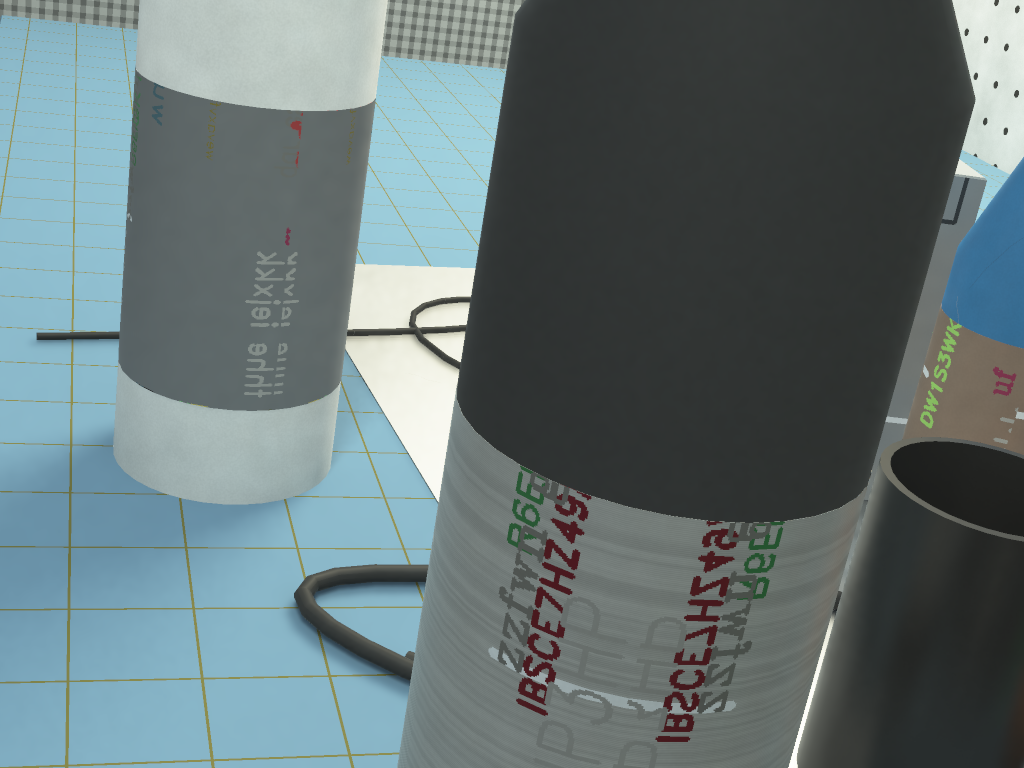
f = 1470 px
* **the spot at 549,619 distance from lens:** 28.4 centimetres
* **extra depth of the spot at 454,505 over the spot at 948,30:** 4.2 centimetres
* **3D distance between the spot at 613,697 and the spot at 948,30:** 13.8 centimetres
* **distance from the spot at 661,558 to the spot at 936,281:** 38.4 centimetres
* **the spot at 442,379 vs the spot at 661,558 closest:** The spot at 661,558
* **line length the spot at 549,619 to the spot at 442,379:** 43.0 centimetres
* **the spot at 613,697 range from camera:** 28.5 centimetres
* **the spot at 936,281 observed depth:** 61.8 centimetres
